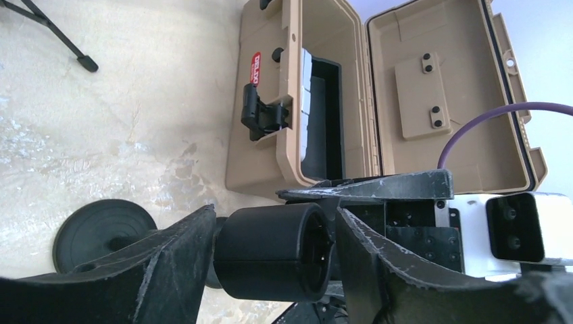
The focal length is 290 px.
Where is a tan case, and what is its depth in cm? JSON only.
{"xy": [450, 30], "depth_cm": 56.6}
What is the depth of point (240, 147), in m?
0.479
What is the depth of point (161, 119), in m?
0.432
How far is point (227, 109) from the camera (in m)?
0.536
